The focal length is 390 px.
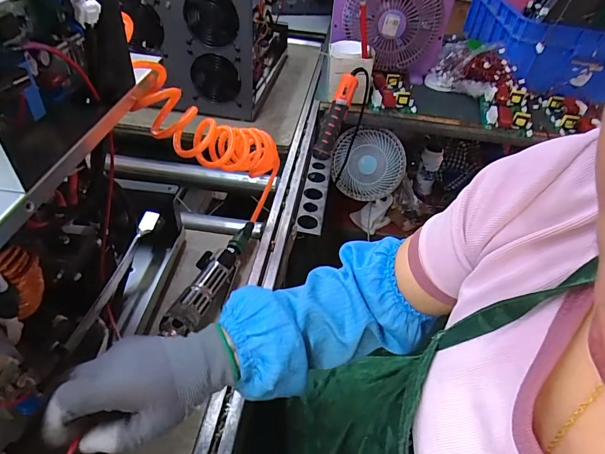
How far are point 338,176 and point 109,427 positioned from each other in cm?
88.1

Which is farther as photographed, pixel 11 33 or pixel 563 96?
pixel 563 96

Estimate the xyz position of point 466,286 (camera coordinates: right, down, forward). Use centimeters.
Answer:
(11.9, 4.3, 27.5)

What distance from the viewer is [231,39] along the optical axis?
785 mm

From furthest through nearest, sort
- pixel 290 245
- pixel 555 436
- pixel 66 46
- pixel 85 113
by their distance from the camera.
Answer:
pixel 290 245
pixel 85 113
pixel 66 46
pixel 555 436

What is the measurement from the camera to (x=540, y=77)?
99.8 centimetres

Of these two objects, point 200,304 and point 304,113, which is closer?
point 200,304

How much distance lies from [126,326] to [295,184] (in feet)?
1.29

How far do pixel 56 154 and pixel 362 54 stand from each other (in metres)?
0.73

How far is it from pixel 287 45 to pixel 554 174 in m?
1.20

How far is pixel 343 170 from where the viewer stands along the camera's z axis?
1073mm

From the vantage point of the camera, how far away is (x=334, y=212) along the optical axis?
3.848 feet

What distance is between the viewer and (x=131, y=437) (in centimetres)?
29.5

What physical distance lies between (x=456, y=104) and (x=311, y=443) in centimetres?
86.5

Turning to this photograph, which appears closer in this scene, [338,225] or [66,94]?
[66,94]

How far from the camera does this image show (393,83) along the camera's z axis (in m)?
1.02

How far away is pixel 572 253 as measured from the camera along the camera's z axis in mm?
212

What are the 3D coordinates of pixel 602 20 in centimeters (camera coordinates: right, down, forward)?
(72.6, -50.1, 90.7)

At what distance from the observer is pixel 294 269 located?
3.922 feet

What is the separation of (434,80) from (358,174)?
1.115 ft

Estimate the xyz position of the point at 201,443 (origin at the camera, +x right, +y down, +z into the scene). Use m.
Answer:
(-0.109, 0.234, 0.426)

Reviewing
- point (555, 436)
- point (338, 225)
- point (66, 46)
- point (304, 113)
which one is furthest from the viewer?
point (338, 225)

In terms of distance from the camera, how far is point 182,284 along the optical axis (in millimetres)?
572
